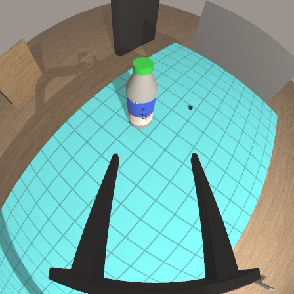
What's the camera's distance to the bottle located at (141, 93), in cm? 20.8 cm
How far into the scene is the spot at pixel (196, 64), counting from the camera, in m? 0.419 m
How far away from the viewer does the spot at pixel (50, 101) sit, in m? 1.378 m
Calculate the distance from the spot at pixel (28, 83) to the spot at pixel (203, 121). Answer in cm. 198.0 cm
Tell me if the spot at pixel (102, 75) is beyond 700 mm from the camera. yep
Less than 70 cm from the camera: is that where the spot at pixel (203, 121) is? yep
